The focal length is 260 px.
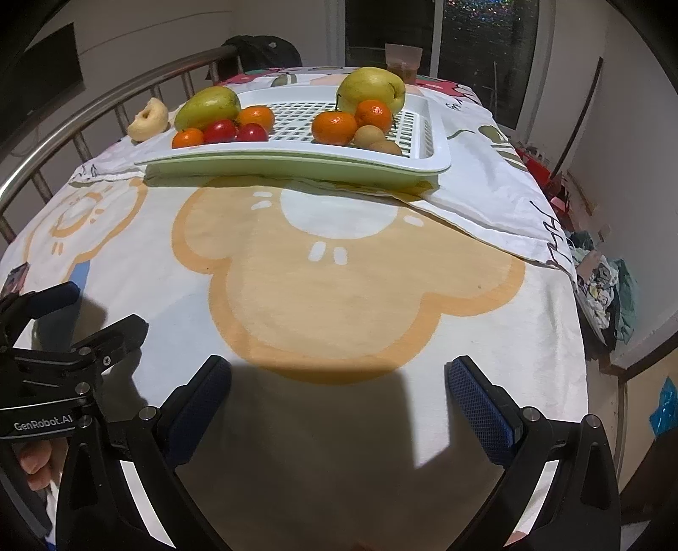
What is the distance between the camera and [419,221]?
16.8 centimetres

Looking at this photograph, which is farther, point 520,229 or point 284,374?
point 520,229

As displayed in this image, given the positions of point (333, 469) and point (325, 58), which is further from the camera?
point (325, 58)

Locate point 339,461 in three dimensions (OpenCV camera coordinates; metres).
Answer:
(0.001, 0.071, 0.087)

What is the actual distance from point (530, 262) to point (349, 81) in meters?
0.241

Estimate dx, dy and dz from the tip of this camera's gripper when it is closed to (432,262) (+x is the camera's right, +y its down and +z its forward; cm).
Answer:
(5.6, -4.8, 1.9)

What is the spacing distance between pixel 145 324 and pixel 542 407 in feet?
0.730

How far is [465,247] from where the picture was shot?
156mm

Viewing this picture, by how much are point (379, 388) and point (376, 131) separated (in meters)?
0.187

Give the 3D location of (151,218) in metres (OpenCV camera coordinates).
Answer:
(-0.165, -0.057, 0.183)

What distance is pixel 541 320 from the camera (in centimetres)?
11.9

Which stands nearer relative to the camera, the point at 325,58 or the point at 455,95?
the point at 455,95

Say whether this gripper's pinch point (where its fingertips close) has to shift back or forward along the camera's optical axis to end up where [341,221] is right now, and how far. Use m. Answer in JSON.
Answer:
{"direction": "forward", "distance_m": 0.039}

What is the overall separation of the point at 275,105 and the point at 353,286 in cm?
33.8

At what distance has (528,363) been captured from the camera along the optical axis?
0.106 m

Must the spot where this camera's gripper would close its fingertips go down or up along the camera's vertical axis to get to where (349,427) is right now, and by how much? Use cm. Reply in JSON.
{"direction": "down", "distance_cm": 2.3}

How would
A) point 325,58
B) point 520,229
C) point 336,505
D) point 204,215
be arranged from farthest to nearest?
point 325,58 → point 204,215 → point 520,229 → point 336,505

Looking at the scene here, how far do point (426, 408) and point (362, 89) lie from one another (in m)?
0.273

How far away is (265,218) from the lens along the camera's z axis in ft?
0.550

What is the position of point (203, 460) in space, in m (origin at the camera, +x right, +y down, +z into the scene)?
(-0.058, 0.077, 0.083)

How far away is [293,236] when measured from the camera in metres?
0.160

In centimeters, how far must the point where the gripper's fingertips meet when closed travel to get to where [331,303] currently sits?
2.6

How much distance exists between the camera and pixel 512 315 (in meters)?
0.125

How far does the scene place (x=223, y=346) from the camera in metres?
0.116

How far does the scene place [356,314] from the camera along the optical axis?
128mm

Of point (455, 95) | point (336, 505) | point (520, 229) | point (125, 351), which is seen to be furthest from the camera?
point (455, 95)

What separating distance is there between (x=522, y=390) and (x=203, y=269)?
192mm
